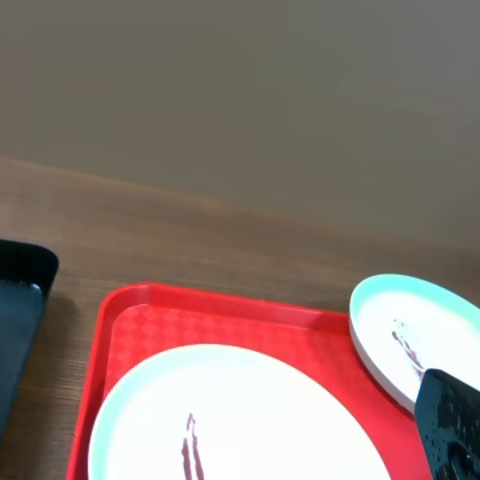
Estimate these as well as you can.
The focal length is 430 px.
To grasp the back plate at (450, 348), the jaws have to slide right.
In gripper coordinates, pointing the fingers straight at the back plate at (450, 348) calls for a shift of 0.246 m right and 0.211 m down.
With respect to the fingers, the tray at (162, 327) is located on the left.
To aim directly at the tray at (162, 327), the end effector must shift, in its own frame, down.
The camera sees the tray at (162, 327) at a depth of 0.368 m.
